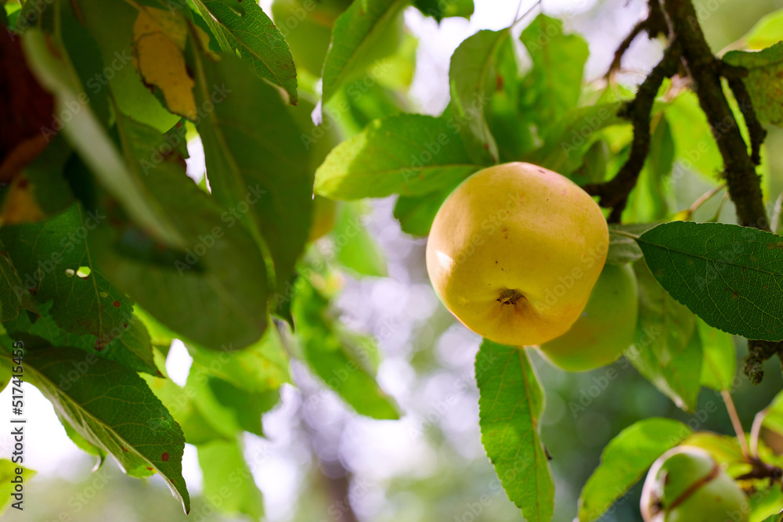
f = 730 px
Check whether the width of the yellow apple near column 517, row 252 is under 32 millimetres. Format: JSON

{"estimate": false}

Range to the small green apple near column 600, row 324? Answer in millimeters. Format: JSON

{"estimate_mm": 314}

Guess how far the yellow apple near column 517, row 252 is from the lens. Answer in millimeters. Format: JSON

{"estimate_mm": 255}

Depth of the drooping leaf near column 254, row 157 from the viewer? Answer in millimeters. Format: JSON

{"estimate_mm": 228}

